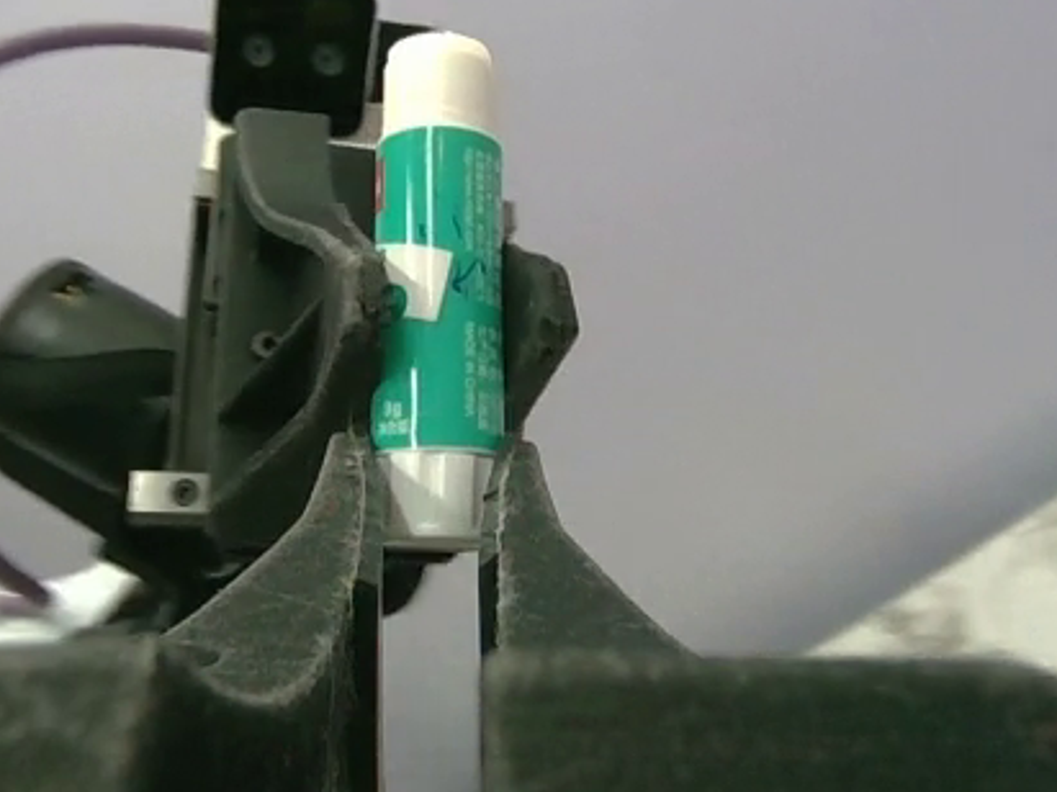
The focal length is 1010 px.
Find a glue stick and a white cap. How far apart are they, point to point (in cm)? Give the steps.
Glue stick: pixel (441, 402), depth ≈ 13.8 cm
White cap: pixel (441, 70), depth ≈ 15.2 cm
Gap across the image ≈ 4.9 cm
Depth gap = 15.2 - 13.8 = 1.4 cm
Total distance = sqrt(gap across the image^2 + depth gap^2) = sqrt(4.9^2 + 1.4^2) = 5.1 cm
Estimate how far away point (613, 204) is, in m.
0.70
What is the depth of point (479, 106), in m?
0.15
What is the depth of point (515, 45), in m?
0.67
